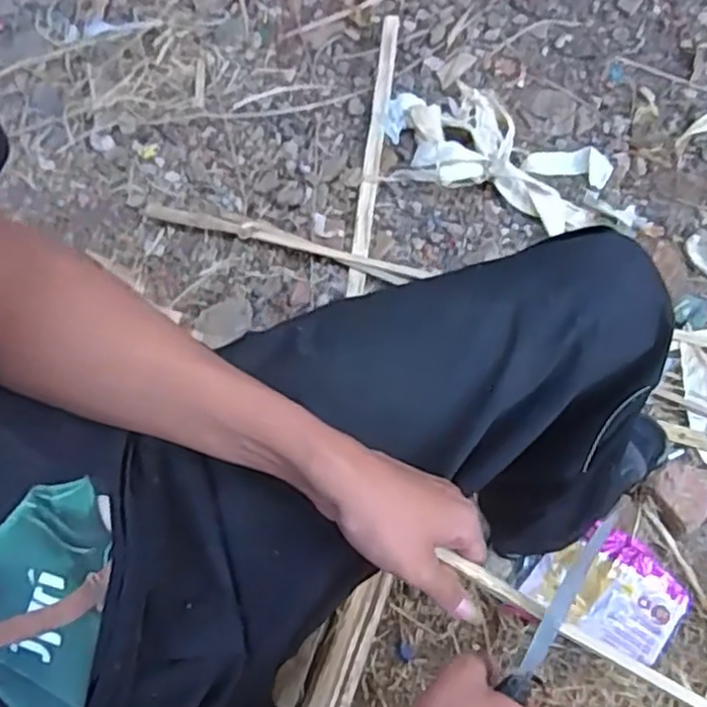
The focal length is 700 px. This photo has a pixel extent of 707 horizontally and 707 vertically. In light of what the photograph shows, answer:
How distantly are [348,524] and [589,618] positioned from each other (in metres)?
0.52

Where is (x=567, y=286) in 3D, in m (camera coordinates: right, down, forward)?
(0.134, -0.041, 0.428)

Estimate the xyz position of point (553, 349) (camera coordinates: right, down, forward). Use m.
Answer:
(0.124, -0.002, 0.426)

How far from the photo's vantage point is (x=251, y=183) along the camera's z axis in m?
1.11

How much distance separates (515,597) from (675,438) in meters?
0.54

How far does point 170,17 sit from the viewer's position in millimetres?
1260

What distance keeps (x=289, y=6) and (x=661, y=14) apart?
626mm

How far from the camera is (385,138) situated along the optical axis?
1.13m

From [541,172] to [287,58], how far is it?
453 mm

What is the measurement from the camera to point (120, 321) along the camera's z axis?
0.39m

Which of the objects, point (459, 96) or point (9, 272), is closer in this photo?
point (9, 272)

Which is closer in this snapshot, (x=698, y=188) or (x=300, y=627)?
(x=300, y=627)

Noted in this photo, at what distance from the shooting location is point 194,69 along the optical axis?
121.8 cm

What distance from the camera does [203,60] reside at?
122.1cm

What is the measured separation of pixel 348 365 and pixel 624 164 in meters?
0.82

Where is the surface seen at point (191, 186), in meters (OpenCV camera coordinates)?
(-0.231, -0.240, 1.114)

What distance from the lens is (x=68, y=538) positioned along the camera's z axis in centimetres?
34.0

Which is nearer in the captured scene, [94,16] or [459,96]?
[459,96]

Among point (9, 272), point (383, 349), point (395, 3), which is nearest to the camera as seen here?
point (9, 272)

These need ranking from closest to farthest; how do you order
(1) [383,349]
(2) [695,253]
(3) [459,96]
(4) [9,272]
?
(4) [9,272], (1) [383,349], (2) [695,253], (3) [459,96]

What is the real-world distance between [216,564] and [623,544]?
1.902 ft

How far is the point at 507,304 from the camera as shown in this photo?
441mm

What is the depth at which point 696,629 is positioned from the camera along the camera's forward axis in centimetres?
76.5
